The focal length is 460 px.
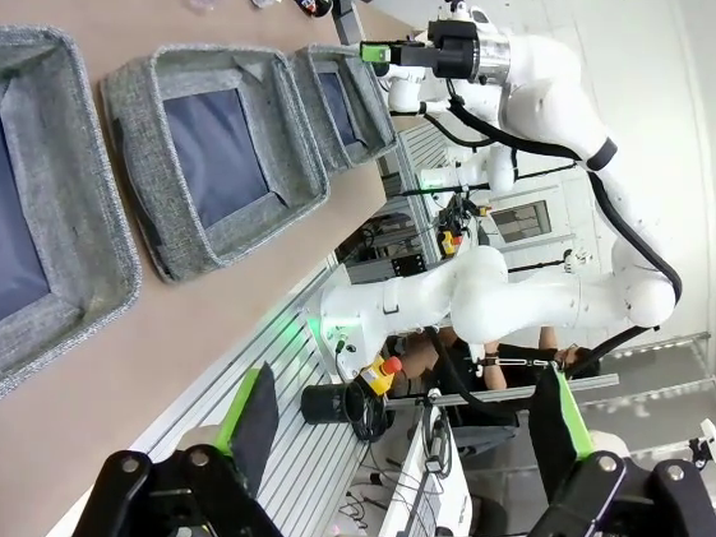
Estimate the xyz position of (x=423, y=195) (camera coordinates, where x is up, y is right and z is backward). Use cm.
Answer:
(31.8, 28.3, -199.9)

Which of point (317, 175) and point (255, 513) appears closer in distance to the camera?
point (255, 513)

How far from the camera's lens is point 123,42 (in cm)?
41.8

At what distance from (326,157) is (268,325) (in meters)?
0.324

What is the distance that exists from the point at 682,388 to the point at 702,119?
2249 mm

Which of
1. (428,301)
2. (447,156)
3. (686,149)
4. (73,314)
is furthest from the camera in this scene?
(686,149)

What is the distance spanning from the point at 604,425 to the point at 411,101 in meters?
3.141

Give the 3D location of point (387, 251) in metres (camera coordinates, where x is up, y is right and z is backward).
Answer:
(0.081, 0.144, -2.269)

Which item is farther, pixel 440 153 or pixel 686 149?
pixel 686 149

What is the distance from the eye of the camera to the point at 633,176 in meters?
0.614

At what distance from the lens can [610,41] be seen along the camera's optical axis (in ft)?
9.366

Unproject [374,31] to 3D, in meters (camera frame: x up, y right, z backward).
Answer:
(1.041, 0.063, -1.857)

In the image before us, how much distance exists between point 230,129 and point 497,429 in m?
2.325

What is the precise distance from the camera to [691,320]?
348.6 centimetres

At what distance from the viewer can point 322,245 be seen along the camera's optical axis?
30.36 inches

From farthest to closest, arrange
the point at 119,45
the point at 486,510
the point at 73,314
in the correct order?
the point at 486,510 → the point at 119,45 → the point at 73,314

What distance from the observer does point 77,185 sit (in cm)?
31.5

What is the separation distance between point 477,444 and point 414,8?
3190 millimetres

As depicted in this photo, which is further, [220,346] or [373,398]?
[373,398]

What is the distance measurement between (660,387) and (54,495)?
4268 millimetres

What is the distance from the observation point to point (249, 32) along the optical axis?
0.649 meters

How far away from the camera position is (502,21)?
3.093m

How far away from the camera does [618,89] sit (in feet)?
9.820
